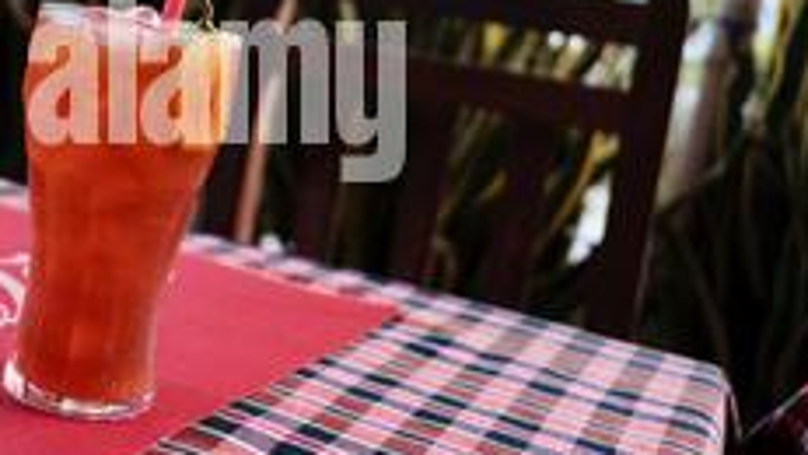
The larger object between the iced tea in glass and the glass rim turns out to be the iced tea in glass.
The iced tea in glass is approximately 68 mm in width.
